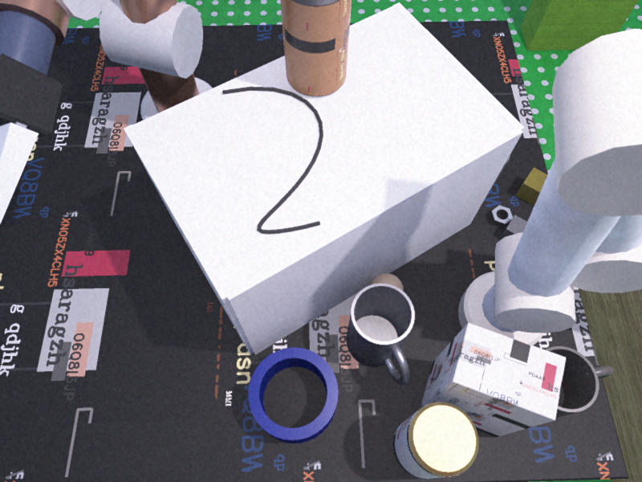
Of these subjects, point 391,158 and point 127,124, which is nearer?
point 391,158

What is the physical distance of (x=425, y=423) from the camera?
48.2 centimetres

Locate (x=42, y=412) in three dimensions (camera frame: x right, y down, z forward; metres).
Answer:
(-0.329, 0.203, 0.602)

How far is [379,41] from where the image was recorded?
0.585m

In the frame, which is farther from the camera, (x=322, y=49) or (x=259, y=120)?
(x=259, y=120)

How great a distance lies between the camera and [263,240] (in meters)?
0.473

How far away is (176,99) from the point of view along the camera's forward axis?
2.326 ft

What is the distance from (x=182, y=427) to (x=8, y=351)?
0.801 feet

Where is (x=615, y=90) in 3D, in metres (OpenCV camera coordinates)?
(0.169, -0.086, 0.291)

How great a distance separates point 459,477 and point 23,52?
620 mm

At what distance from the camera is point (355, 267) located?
57.7 cm

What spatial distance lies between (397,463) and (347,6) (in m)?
0.484

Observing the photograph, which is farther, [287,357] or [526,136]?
[526,136]

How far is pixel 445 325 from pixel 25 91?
20.61 inches

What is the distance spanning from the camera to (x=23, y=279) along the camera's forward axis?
675 millimetres

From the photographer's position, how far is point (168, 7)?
60.4 cm

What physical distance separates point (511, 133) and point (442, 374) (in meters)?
0.259

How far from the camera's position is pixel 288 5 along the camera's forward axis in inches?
17.82

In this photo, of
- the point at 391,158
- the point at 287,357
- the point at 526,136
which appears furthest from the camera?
the point at 526,136

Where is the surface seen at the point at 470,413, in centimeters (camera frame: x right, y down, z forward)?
(15.8, 18.1, 53.6)

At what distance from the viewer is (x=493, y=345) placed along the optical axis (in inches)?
18.57

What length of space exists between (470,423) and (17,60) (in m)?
0.534

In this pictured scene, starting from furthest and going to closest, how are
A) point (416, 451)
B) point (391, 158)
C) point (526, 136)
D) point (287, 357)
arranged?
point (526, 136)
point (287, 357)
point (391, 158)
point (416, 451)
